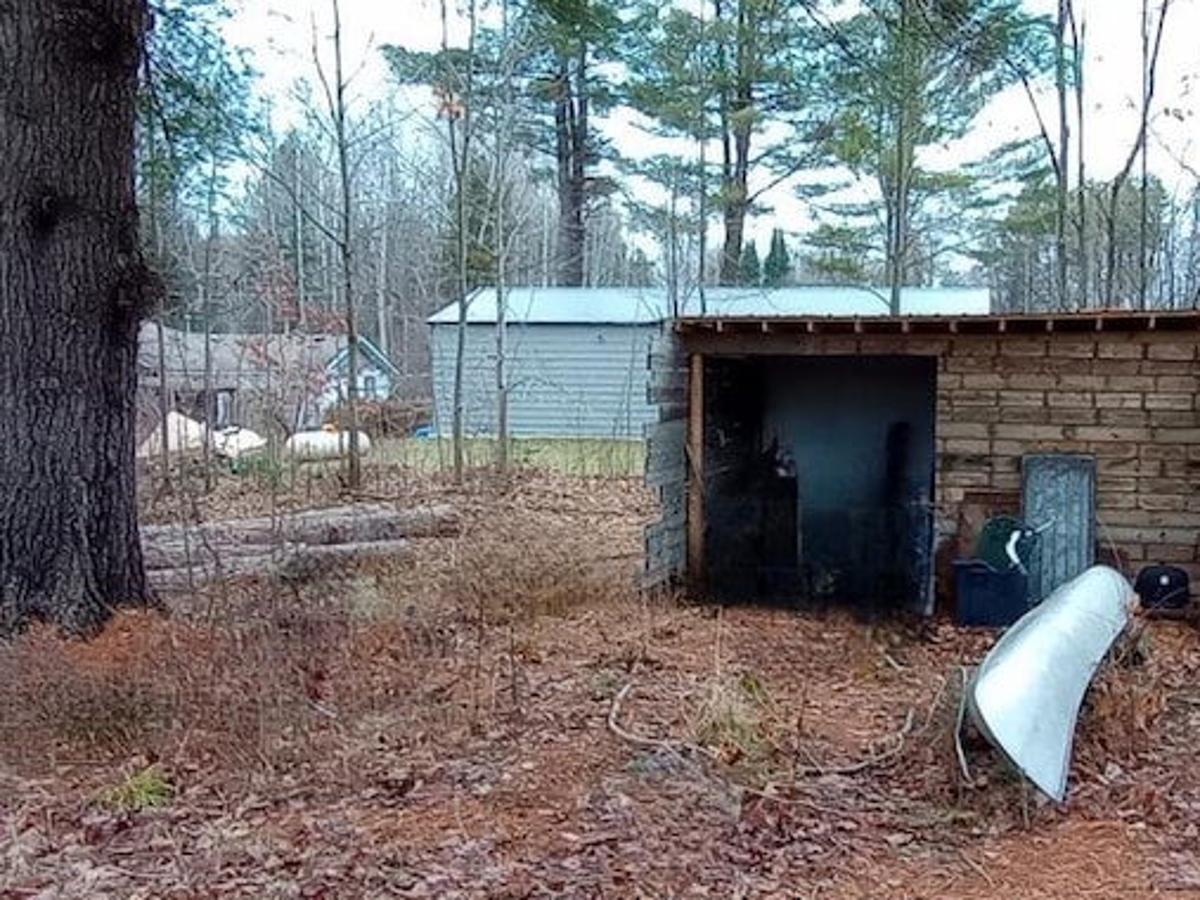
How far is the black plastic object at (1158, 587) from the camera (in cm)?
696.5
